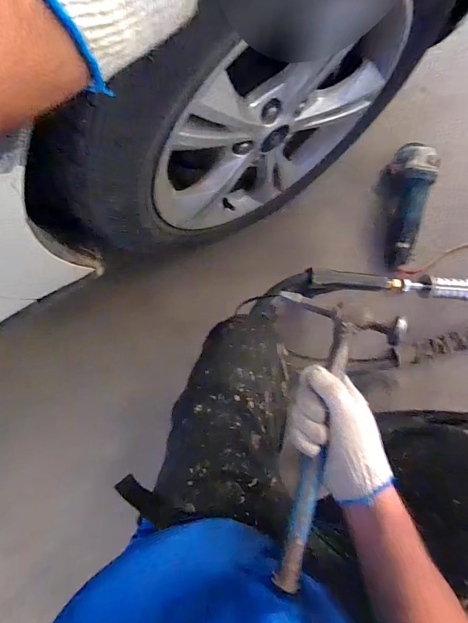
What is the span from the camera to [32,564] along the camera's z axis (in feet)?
2.272

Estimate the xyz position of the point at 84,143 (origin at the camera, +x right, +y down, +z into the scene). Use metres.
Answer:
(-0.146, -0.164, 0.313)

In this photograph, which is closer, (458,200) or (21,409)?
(21,409)

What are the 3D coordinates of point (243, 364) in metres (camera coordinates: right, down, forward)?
(0.015, 0.083, 0.502)

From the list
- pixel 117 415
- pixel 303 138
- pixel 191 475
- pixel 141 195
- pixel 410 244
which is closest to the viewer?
pixel 141 195

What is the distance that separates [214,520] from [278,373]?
0.227m

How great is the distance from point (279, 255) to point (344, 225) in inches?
6.65

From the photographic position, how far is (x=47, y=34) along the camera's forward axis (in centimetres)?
13.2

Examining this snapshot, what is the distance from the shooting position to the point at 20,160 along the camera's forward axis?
244 mm

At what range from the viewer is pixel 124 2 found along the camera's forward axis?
0.148m

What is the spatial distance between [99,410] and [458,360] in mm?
885

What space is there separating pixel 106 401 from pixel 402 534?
752mm

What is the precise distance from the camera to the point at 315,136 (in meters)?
0.611

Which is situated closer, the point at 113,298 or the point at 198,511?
the point at 198,511

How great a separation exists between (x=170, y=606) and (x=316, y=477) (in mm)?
167

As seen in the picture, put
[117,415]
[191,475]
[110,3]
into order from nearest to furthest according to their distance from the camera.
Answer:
1. [110,3]
2. [191,475]
3. [117,415]

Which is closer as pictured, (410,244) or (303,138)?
(303,138)

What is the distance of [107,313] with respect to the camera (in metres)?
0.836

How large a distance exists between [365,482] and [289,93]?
0.476 m

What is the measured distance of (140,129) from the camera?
12.64 inches

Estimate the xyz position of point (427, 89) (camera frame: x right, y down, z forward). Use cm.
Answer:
(46.3, -53.1, 76.6)

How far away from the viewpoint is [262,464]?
469 mm

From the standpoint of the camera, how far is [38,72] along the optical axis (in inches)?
5.39
